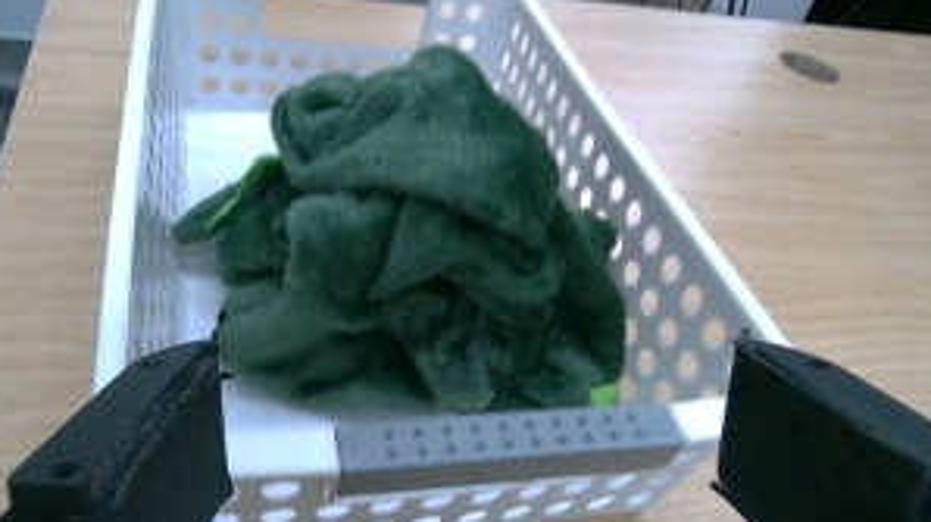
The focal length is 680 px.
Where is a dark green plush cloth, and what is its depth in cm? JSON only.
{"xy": [423, 295], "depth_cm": 22.1}
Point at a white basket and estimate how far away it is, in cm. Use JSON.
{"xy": [351, 479], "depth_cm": 13.9}
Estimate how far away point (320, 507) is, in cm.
17.5
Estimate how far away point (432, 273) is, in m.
0.200
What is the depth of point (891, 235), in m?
0.380
